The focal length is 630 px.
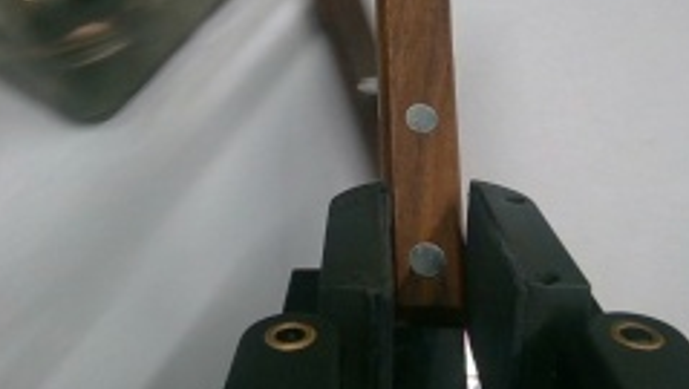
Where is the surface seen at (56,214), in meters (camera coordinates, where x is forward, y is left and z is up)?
(0.156, 0.070, -0.005)

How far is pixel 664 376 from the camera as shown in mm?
60

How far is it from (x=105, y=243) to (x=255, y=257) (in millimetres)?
36

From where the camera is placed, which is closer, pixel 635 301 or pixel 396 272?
pixel 396 272

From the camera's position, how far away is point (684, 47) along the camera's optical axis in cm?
19.8

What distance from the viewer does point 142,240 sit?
15.4cm

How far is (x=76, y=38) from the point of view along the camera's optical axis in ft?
0.473

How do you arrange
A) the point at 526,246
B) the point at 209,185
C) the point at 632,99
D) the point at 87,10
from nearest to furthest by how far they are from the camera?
the point at 526,246 → the point at 87,10 → the point at 209,185 → the point at 632,99

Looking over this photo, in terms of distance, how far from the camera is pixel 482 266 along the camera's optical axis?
8.4 cm

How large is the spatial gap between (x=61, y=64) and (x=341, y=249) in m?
0.102

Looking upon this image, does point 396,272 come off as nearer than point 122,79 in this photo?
Yes

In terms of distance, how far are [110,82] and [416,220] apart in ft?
0.341

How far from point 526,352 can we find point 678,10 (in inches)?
7.15

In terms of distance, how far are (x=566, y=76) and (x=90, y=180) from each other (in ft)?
0.454

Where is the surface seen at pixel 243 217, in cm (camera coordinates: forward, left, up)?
(15.9, 2.5, -0.6)

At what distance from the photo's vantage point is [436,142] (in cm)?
9.6

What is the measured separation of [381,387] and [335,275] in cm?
1.4

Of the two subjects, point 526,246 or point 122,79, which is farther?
point 122,79

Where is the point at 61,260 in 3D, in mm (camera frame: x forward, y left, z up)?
(150, 67, -16)

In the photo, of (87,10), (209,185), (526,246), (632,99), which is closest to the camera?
(526,246)

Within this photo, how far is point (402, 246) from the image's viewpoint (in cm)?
9.1

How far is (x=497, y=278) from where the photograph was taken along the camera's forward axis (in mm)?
78

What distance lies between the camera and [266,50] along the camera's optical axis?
185mm
